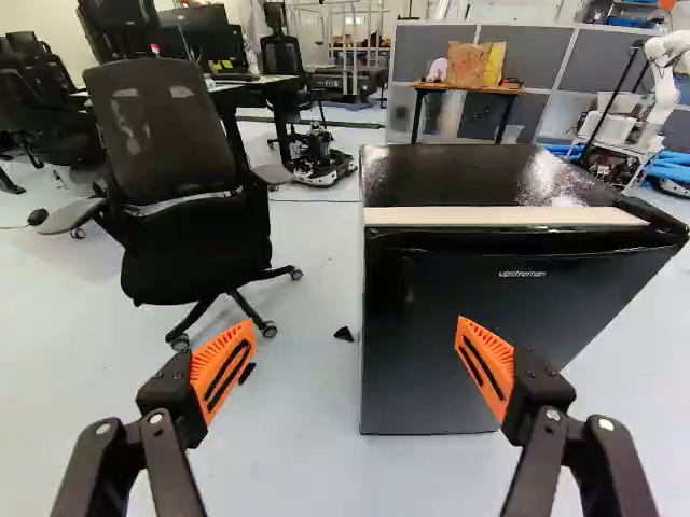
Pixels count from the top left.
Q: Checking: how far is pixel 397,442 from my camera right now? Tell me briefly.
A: Close to 84.3 cm.
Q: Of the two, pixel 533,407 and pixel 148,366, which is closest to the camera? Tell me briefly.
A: Pretty sure it's pixel 533,407.
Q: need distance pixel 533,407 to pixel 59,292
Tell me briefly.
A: ~214.5 cm
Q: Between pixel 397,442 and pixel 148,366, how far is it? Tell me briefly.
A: It's about 103.5 cm.
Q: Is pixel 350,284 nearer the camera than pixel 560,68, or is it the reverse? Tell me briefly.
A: Pixel 350,284 is nearer the lens.
